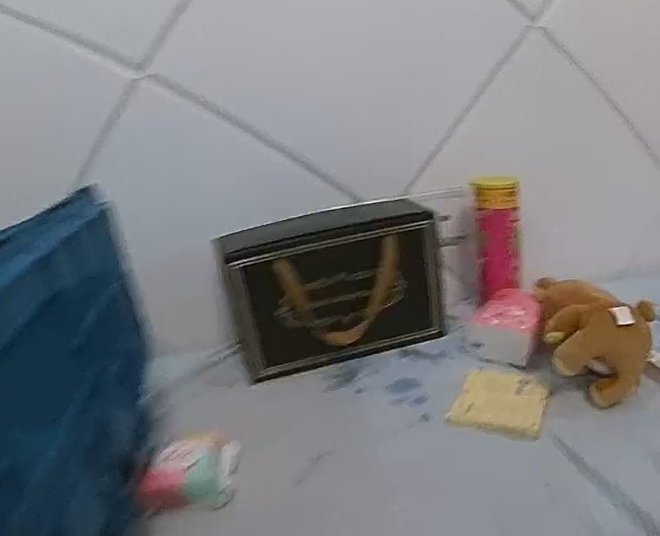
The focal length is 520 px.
Q1. Estimate the depth separation of the surface at <639, 65> relative to the black gift box seen at <336, 286>. Measure in centimetres.
A1. 10.4

Q2. Estimate the depth separation of the pink-yellow tube seen at <494, 233> relative to the pink pack seen at <506, 325>. Measure in centimetres.
A2. 9.2

Q3. Estimate the depth separation of the surface at <174, 9> relative to the pink-green packet seen at <190, 471>. Measure in centimetres.
A3. 22.0

Q4. Estimate the depth separation of the surface at <457, 66> relative to the surface at <517, 467>. Measure in centimetres.
A4. 28.9

Q5. Estimate the depth separation of the surface at <384, 308> relative to the brown bear plush seen at <602, 336>. Measure in centimetres.
A5. 20.0

Q6. So how far away from us is the surface at <409, 199> in this picture? Measure in centimetres.
A6. 79.3

Q7. Estimate the camera's range to the surface at <133, 109>. Measure in centimetres.
A7. 70.3

